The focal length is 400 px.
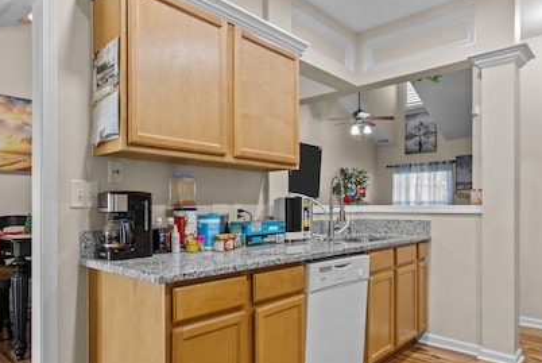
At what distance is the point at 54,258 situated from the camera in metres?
1.74

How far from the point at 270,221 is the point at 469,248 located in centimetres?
166

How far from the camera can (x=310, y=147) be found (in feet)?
15.3

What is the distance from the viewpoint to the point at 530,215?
12.6 ft

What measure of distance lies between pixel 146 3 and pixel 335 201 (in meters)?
3.74

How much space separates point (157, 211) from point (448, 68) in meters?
2.61

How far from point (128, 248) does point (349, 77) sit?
2.64 metres

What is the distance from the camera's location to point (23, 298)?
2937mm

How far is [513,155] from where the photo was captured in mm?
2962

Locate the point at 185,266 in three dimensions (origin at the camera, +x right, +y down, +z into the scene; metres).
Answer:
(-0.35, 0.35, 1.60)

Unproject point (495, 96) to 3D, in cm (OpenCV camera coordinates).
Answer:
(164, -61, 306)

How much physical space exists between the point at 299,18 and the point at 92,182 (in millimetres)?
2157

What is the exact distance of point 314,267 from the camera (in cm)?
210

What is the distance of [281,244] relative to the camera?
258 centimetres

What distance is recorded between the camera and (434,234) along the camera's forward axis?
332 centimetres

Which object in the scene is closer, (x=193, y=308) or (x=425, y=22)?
(x=193, y=308)

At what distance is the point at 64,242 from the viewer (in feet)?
5.85

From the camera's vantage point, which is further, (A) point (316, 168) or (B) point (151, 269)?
(A) point (316, 168)

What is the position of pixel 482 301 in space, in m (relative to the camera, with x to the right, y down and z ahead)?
(1.59, 0.91, 3.04)

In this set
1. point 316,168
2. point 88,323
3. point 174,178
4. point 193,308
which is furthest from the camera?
point 316,168

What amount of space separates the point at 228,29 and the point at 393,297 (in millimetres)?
2058

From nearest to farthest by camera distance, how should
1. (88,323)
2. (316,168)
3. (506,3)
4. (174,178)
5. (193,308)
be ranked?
(193,308) → (88,323) → (174,178) → (506,3) → (316,168)

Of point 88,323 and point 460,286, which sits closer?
point 88,323
